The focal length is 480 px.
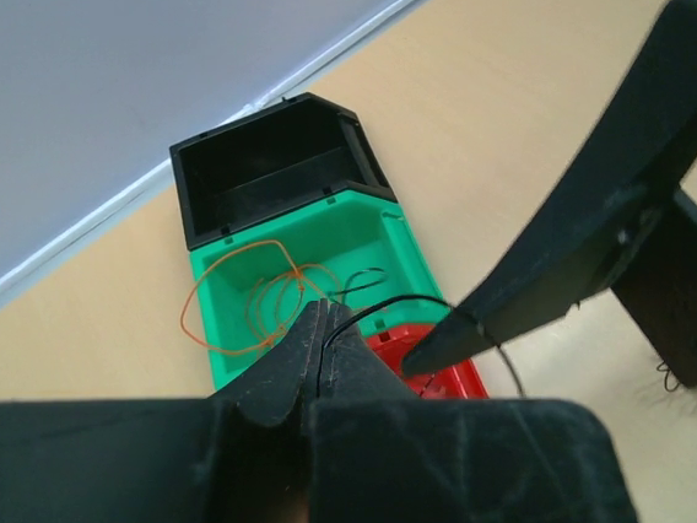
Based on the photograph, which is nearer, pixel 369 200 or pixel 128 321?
pixel 369 200

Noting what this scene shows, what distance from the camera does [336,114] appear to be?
0.46 m

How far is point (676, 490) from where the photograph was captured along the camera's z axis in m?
0.33

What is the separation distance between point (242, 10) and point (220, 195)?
0.615ft

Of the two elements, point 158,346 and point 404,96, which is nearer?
point 158,346

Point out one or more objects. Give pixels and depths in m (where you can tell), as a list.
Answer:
- thin black wire (437, 302)
- green bin (389, 247): 0.409 m

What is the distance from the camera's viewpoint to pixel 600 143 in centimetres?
11.0

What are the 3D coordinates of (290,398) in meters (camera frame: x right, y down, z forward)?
(-0.009, 0.022, 0.077)

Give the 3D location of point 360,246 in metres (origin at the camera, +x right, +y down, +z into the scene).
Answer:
(0.011, -0.014, 0.441)

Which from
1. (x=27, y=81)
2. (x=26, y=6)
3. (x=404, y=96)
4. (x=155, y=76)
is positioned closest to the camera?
(x=26, y=6)

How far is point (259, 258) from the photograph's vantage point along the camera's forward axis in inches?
15.91

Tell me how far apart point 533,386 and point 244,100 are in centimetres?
42.8

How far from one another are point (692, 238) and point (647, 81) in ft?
0.15

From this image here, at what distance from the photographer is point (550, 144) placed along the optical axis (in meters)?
0.46

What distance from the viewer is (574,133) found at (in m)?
0.46

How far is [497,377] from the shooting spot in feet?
1.24

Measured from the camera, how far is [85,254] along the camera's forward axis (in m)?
0.50

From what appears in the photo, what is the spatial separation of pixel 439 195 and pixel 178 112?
0.29 metres
